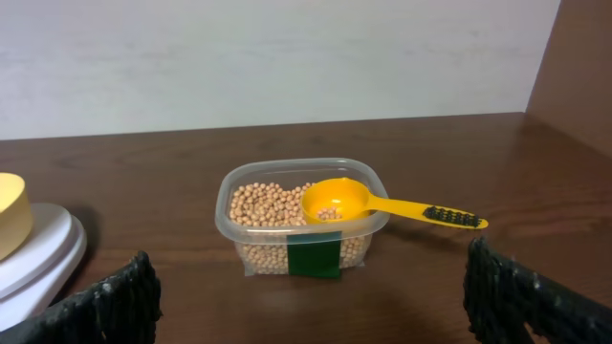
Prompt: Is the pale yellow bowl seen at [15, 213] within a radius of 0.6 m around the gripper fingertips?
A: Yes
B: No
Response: A

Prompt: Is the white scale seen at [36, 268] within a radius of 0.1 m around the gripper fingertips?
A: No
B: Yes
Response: A

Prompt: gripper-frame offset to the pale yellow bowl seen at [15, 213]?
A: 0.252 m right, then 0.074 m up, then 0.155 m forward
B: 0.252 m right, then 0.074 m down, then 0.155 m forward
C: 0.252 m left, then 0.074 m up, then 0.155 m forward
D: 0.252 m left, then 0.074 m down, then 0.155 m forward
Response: D

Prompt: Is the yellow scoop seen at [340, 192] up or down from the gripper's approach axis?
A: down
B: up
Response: A

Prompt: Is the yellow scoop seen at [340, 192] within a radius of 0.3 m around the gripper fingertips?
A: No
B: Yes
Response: B

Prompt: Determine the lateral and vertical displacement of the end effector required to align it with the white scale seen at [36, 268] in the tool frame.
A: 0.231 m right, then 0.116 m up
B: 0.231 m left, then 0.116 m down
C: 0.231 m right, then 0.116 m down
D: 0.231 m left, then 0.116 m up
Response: B

